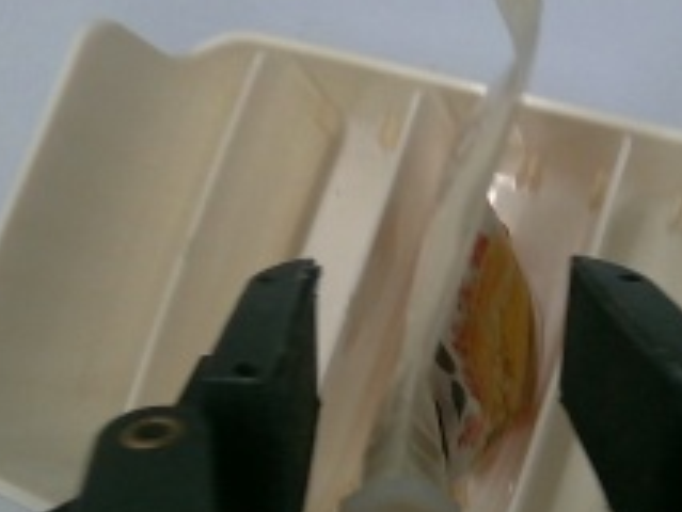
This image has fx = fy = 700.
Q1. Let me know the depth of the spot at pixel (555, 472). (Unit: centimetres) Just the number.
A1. 21.6

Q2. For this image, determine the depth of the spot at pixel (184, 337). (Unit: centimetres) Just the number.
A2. 20.5

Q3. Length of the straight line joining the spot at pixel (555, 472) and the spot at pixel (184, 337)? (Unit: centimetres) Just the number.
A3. 12.3

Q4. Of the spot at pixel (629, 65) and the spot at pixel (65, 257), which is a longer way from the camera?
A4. spot at pixel (629, 65)

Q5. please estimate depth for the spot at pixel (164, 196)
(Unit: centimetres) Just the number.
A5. 22.6

